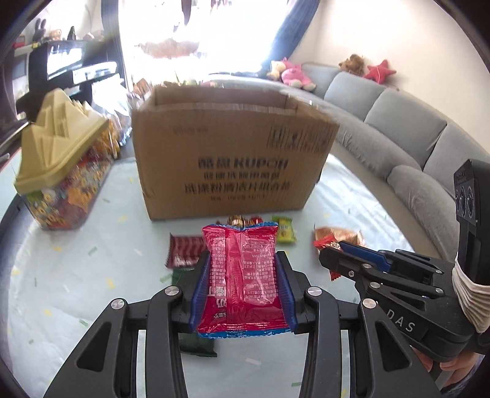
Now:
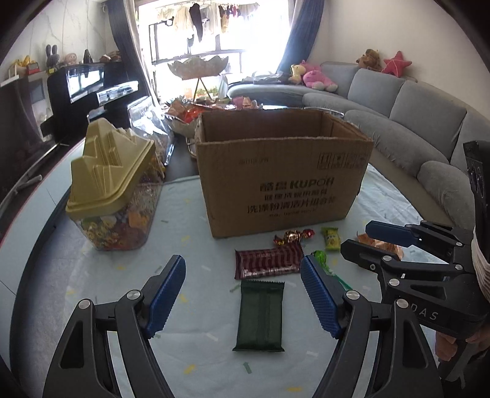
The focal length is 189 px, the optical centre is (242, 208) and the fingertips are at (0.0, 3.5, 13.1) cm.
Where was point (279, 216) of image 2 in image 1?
[222, 200]
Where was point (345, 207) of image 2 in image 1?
[301, 197]
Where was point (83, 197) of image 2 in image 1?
[28, 169]
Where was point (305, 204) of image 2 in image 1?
[252, 189]
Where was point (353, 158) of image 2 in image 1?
[312, 139]
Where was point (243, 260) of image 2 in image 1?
[178, 246]
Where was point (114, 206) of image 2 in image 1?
[54, 179]
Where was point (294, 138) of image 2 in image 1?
[240, 107]
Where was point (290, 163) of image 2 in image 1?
[233, 136]
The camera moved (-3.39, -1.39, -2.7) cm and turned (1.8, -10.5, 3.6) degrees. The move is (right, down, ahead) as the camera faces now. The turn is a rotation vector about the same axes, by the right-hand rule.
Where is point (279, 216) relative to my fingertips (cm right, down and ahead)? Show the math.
Same point in image 1: (222, 200)
Lens distortion: small
Corrected for the turn = (222, 200) rotated by (-1.8, 10.5, -3.6) degrees = (256, 206)
Shift in x = 256 - 279 = -23 px
Pixels from centre = 256 - 242 = 14 px
Depth = (focal length * move right - pixels from centre * move ahead) / shift = (189 * (-3.39) - 14 * (-2.7)) / (-23) = (-640.71 - (-37.8)) / (-23) = -602.91 / (-23) = 26.2 cm
Right of the camera = (x - centre x) * depth / focal length = (279 - 242) * 26.2 / 189 = 5.1 cm
Down from the camera = (y - centre y) * depth / focal length = (216 - 208) * 26.2 / 189 = 1.1 cm
Offset = (right, down, depth) - fingertips = (5.1, 1.1, 26.2) - (0.0, 3.5, 13.1) = (5.1, -2.4, 13.1) cm
Between the fingers? no
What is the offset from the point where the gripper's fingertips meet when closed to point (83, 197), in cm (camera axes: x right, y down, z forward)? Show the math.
Same point in image 1: (28, 169)
Lens distortion: too large to triangulate
Estimated depth ~ 19.0 cm
Right of the camera ~ -21.9 cm
Down from the camera ~ -1.6 cm
Offset = (right, down, depth) - fingertips = (-21.9, -1.6, 19.0) - (0.0, 3.5, 13.1) = (-21.9, -5.1, 5.9) cm
Between the fingers? no
